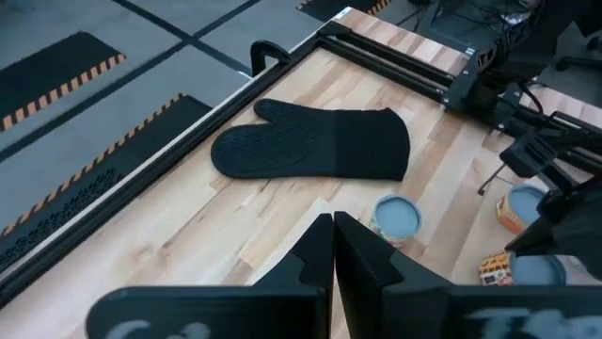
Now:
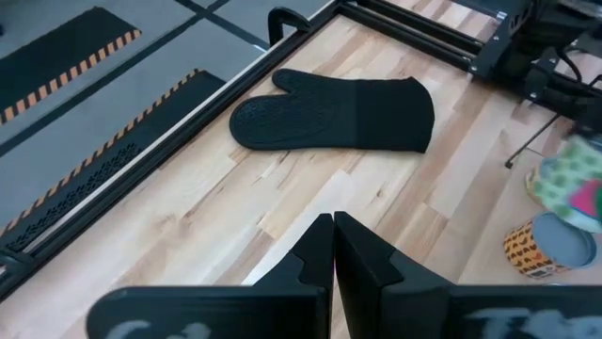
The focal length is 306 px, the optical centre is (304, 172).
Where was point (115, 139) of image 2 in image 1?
[94, 164]
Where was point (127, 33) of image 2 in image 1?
[111, 57]
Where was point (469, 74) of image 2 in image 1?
[442, 106]
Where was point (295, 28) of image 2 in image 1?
[277, 60]
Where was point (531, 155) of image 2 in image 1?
[501, 183]
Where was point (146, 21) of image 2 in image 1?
[131, 46]
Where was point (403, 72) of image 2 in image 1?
[381, 102]
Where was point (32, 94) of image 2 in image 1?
[8, 117]
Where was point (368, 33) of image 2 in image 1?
[347, 65]
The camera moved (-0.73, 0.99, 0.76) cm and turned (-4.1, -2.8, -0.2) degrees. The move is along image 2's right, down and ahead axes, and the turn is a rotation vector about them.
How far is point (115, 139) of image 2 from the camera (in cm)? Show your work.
Match in image 1: (94, 164)
Lens distortion: small
Without the rotation = (94, 164) rotated by (4.1, 2.8, 0.2) degrees = (115, 142)
Parallax in y = 142 - 139 = 3 px, too small to triangulate
Depth: about 163.0 cm
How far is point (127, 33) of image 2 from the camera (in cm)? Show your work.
Match in image 1: (111, 57)
Lens distortion: small
Without the rotation = (111, 57) rotated by (4.1, 2.8, 0.2) degrees = (126, 34)
Parallax in x = 126 - 127 = -1 px, too small to triangulate
Depth: about 203.6 cm
